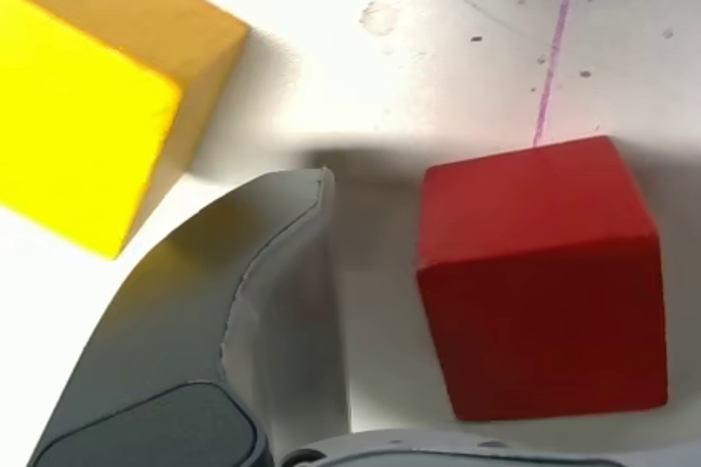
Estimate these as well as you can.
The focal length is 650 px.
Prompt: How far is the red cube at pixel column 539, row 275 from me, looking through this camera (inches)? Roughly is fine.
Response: 4 in

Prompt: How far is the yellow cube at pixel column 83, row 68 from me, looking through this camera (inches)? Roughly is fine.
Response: 4 in

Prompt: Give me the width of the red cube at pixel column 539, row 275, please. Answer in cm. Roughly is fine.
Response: 4 cm

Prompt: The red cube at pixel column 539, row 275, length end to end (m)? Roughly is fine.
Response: 0.05 m

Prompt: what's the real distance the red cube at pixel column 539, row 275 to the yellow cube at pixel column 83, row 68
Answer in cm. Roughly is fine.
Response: 8 cm

